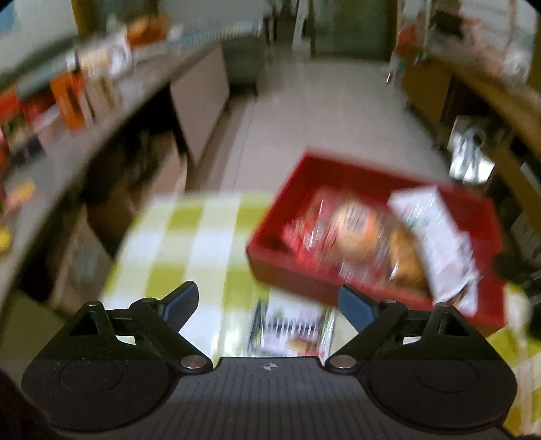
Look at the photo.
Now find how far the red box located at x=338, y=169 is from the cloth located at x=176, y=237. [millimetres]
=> 250
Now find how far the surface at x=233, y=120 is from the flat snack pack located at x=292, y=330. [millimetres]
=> 1079
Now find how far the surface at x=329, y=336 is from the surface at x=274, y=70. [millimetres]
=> 1899
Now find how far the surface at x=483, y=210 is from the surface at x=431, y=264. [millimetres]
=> 146
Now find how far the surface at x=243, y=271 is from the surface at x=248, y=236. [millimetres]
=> 55
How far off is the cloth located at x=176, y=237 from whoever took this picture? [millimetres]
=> 348
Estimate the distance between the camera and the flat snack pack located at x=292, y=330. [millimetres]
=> 253
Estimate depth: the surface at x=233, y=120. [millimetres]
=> 1114
